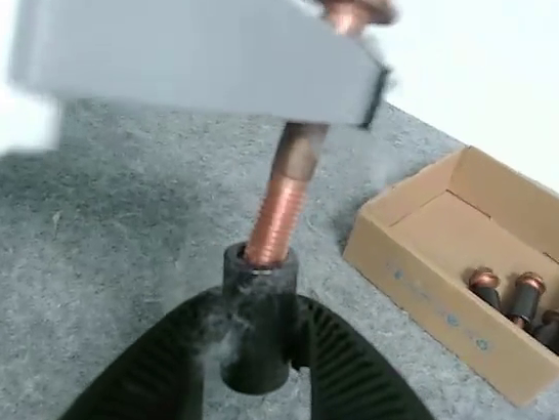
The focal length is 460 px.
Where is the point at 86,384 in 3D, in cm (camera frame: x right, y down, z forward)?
(-10.6, 9.6, 25.5)

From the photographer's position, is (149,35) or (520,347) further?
(520,347)

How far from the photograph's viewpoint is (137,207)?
361 mm

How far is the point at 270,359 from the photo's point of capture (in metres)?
0.12

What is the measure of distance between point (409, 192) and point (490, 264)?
0.282 feet

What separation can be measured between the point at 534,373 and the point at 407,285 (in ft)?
0.28

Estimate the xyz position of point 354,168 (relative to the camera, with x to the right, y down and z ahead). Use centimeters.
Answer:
(7.2, -4.0, 44.1)

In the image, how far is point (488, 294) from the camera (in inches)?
12.72

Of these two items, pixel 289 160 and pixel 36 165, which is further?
pixel 36 165

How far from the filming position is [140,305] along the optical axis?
0.30 meters

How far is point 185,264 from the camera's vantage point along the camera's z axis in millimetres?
326

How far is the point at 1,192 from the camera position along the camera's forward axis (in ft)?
1.16

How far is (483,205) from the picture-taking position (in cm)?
40.4

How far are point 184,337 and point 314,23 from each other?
2.86 inches

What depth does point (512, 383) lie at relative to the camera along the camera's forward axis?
275 millimetres

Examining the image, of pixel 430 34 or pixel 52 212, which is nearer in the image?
pixel 52 212

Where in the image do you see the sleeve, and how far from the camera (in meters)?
[257,319], 0.113 meters

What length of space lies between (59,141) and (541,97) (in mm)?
443
